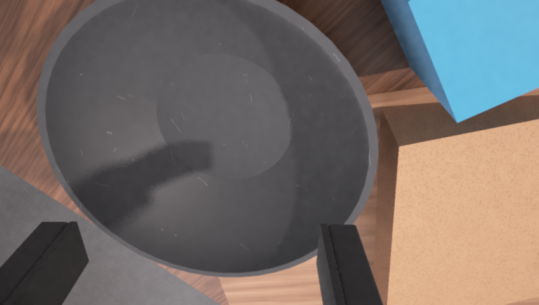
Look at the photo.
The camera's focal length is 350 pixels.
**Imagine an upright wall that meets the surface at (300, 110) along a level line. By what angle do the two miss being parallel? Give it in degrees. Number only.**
55

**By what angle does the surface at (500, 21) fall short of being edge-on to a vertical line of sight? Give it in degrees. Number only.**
90

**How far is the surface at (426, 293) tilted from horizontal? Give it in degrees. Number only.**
15

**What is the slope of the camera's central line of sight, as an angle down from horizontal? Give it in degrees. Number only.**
58

